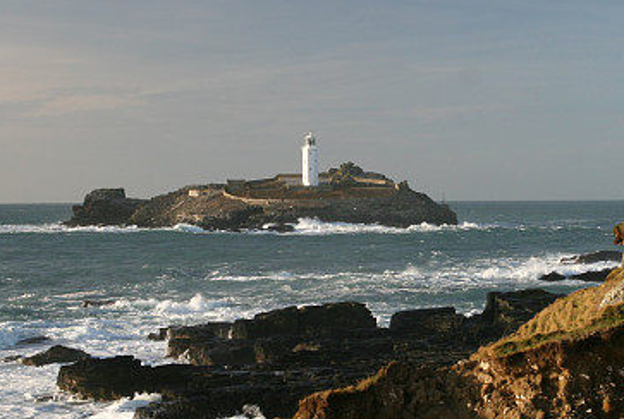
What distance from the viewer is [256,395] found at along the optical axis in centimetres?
2751

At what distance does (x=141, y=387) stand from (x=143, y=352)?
32.8 feet

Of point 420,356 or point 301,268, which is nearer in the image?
point 420,356

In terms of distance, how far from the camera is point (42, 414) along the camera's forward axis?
2785 cm

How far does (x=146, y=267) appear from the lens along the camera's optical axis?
262ft

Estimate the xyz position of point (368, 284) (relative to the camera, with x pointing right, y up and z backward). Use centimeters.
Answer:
(438, -576, -6338)

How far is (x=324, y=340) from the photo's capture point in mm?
36032

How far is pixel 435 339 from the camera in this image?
36.3m

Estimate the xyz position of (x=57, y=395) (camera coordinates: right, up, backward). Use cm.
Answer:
(-886, -660, -2993)

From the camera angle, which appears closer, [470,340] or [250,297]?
[470,340]

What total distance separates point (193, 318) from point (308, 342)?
47.7ft

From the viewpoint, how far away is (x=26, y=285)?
66.6m

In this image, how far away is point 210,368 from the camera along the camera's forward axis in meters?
32.9

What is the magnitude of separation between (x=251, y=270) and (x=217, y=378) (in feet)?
151

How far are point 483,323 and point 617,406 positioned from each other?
26009 mm

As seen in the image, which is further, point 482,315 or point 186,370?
point 482,315

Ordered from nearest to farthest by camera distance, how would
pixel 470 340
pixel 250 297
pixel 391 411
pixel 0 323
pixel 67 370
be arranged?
pixel 391 411 → pixel 67 370 → pixel 470 340 → pixel 0 323 → pixel 250 297

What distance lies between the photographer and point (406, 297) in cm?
5494

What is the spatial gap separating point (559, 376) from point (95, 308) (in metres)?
44.2

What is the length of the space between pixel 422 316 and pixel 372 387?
26992mm

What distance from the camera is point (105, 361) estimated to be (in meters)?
31.1

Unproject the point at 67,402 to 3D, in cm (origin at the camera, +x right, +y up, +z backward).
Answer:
(-829, -667, -2915)

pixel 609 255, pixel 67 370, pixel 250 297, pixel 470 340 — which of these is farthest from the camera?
pixel 609 255
